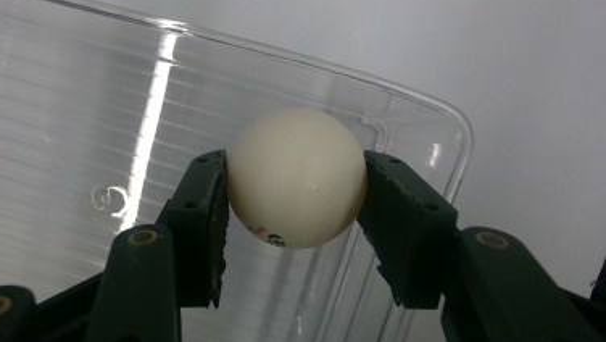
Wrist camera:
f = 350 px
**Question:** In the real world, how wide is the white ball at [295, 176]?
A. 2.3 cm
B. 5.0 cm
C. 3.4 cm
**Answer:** C. 3.4 cm

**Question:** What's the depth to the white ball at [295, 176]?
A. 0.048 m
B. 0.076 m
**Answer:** B. 0.076 m

